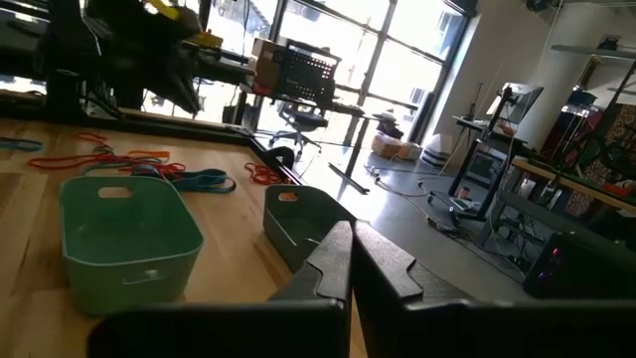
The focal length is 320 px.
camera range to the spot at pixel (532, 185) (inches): 119
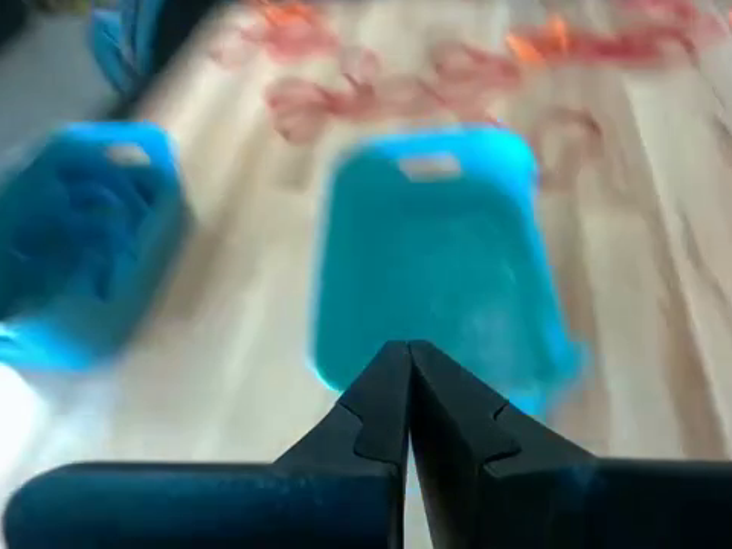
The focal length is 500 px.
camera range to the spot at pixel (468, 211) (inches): 11
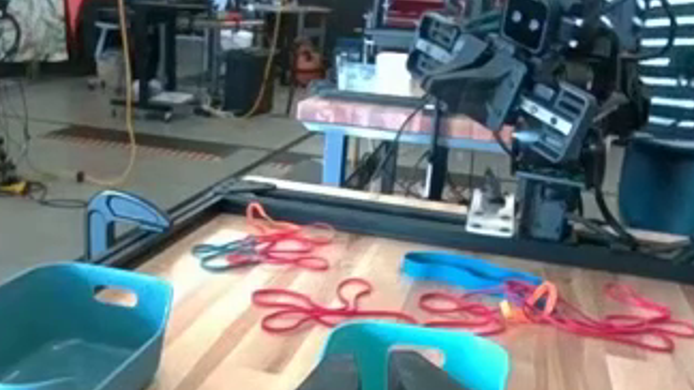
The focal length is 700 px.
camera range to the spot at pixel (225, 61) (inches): 226
